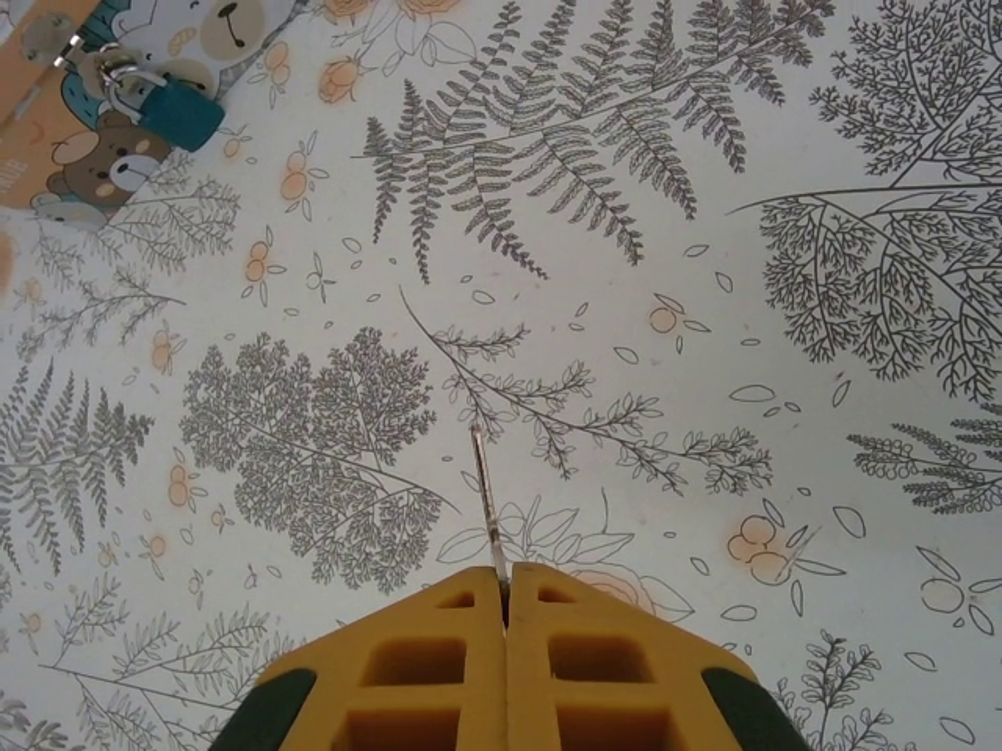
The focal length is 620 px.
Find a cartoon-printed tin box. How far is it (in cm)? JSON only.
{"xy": [79, 157], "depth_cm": 25.8}
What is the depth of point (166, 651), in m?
0.245
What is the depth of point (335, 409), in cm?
22.3
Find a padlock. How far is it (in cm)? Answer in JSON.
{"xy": [176, 110], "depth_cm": 25.2}
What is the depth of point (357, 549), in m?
0.212
